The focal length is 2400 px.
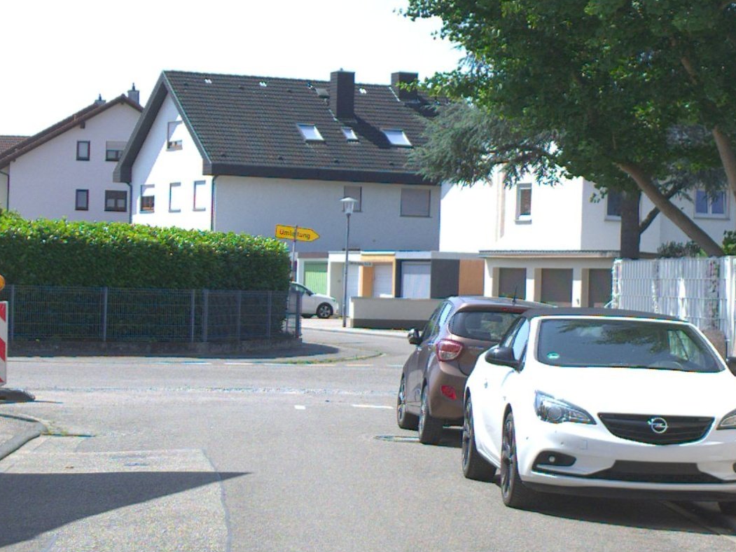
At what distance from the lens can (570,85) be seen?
28.9 m

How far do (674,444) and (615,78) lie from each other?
46.1 feet

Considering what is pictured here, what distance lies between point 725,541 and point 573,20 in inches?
476

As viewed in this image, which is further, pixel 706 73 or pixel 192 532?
pixel 706 73

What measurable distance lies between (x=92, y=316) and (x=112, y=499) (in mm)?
29512

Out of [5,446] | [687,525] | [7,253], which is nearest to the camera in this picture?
[687,525]

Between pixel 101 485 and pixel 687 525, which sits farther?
pixel 101 485

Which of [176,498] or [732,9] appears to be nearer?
[176,498]

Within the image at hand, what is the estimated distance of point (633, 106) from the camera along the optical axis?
27.8 meters

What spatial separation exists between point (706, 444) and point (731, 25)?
32.3 feet

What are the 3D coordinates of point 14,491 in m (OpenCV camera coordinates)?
(-2.66, 1.61, 17.94)

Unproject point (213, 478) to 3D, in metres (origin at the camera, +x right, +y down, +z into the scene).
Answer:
(-1.20, 1.57, 18.69)

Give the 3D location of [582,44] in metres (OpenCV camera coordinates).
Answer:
(2.55, -2.73, 28.69)

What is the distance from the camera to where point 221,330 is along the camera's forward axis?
1927 inches

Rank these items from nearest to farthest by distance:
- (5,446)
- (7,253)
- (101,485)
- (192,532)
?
(192,532)
(101,485)
(5,446)
(7,253)

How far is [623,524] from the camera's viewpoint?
16.6 meters

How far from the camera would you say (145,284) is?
46992 millimetres

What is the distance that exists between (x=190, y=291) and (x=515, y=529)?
3280 cm

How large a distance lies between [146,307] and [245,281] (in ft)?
11.4

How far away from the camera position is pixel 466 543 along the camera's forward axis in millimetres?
14375

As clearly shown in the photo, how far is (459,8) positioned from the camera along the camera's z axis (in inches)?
1172

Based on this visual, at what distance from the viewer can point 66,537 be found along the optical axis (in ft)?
48.3

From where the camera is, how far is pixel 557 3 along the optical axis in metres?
26.2
